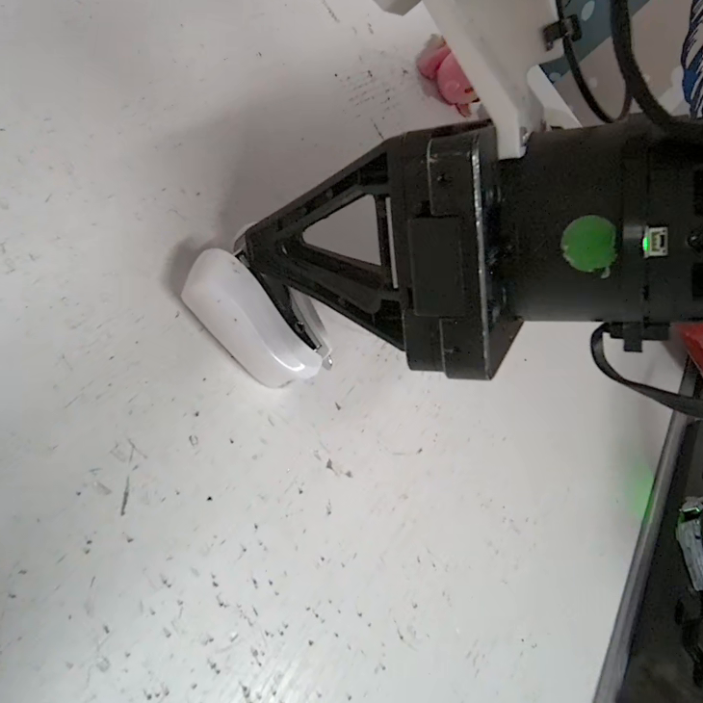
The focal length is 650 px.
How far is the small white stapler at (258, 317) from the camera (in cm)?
24.9
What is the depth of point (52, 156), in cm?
24.8
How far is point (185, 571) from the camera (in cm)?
21.4
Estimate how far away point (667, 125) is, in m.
0.173
